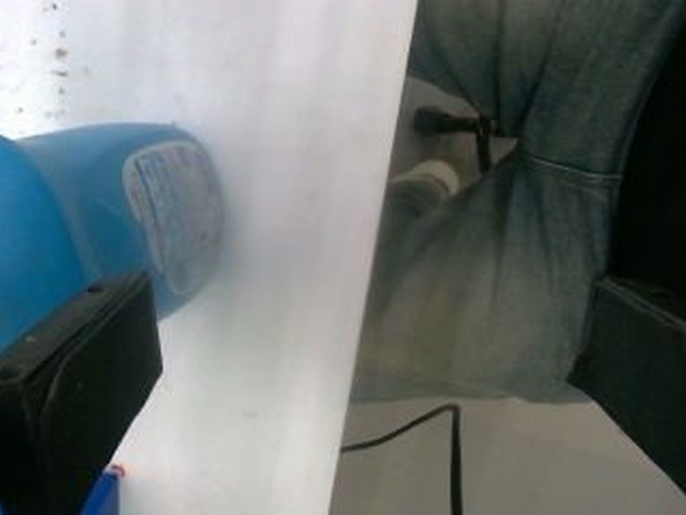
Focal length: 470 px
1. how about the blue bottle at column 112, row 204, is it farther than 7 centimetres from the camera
yep
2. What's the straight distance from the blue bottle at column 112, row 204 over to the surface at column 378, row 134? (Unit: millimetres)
165 millimetres
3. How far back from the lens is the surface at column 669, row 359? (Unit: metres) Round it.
0.08 metres
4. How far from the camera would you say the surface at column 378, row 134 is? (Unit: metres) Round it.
0.26 metres
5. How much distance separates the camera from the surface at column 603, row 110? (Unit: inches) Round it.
14 inches
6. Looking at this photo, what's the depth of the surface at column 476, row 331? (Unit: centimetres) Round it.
40 centimetres
